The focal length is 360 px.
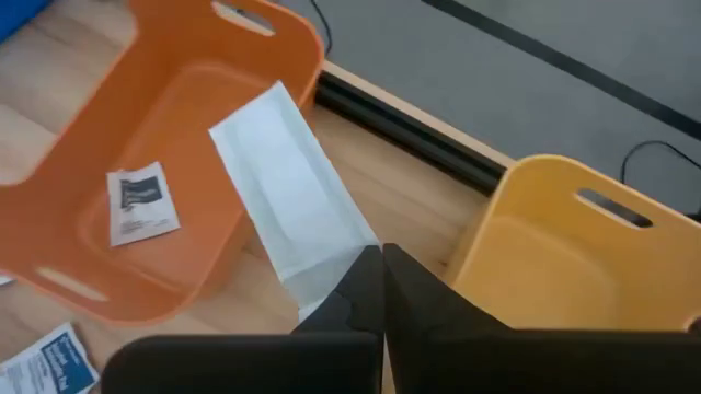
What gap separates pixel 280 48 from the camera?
0.814ft

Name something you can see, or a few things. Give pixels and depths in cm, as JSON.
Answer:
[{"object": "yellow bin", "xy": [570, 257], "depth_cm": 26.2}, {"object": "long white packet", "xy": [291, 180], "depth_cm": 12.1}, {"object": "orange bin", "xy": [175, 120], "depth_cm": 28.2}]

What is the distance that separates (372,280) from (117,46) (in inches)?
13.30

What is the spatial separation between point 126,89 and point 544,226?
322mm

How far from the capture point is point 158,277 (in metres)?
0.25

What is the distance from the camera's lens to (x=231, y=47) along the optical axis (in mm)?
271

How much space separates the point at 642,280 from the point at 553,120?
1.12 meters

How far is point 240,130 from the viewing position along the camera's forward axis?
130 millimetres

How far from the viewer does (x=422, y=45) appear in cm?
124.6

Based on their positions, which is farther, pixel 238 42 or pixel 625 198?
pixel 238 42

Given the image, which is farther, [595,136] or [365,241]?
[595,136]

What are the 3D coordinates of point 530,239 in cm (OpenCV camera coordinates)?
(13.8, 3.1, 26.6)

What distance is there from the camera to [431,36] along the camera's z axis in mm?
1257

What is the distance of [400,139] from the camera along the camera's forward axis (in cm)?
27.7

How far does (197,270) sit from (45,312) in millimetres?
106

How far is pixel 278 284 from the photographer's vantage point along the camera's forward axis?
253 mm

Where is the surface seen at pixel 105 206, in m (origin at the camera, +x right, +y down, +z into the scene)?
(-0.179, 0.006, 0.260)

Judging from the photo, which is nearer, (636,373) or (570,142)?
(636,373)
